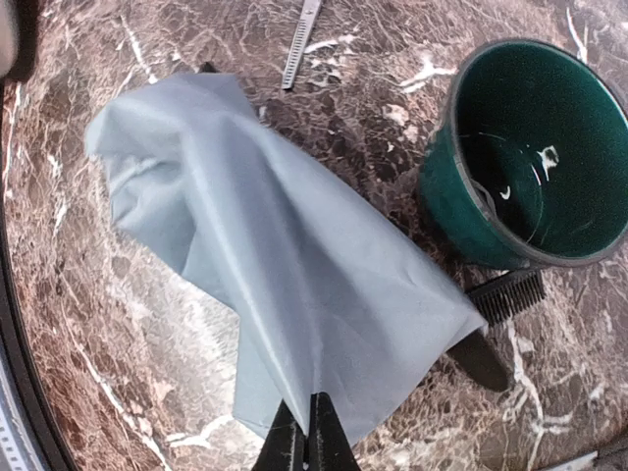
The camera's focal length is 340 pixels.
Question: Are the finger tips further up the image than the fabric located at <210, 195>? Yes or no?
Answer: No.

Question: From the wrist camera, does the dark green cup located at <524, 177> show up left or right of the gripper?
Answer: Looks like right.

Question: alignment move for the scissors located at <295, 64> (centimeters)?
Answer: 1 cm left and 10 cm up, roughly.

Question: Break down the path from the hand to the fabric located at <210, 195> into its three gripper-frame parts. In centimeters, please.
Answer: 3 cm left, 6 cm up and 3 cm forward, relative to the hand.

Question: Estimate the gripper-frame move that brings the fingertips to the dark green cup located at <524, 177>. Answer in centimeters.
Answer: The fingertips will meet the dark green cup located at <524, 177> after a gripper-frame move of 12 cm right, 5 cm up and 10 cm forward.

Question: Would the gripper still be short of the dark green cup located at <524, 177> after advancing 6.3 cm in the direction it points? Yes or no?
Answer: Yes.

